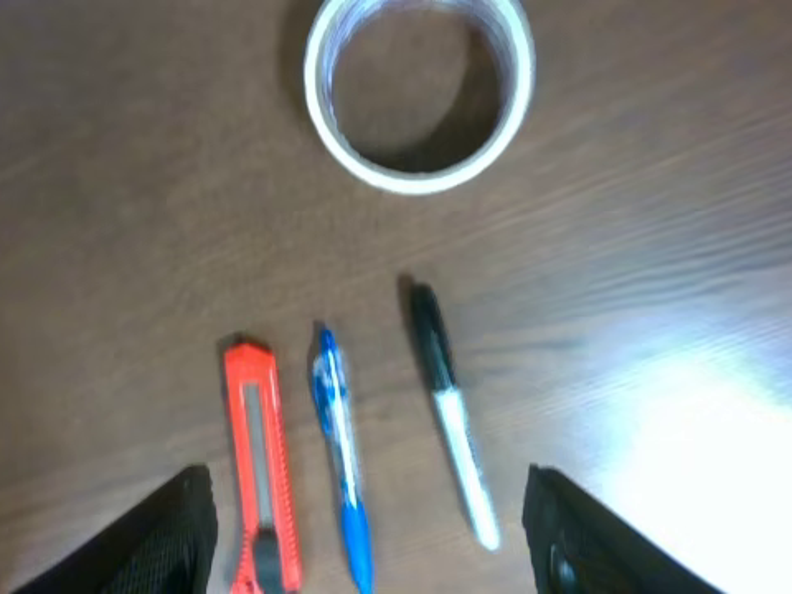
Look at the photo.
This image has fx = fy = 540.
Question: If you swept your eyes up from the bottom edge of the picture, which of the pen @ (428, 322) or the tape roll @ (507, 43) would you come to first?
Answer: The pen.

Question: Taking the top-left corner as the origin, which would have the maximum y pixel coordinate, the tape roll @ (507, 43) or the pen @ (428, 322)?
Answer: The pen.

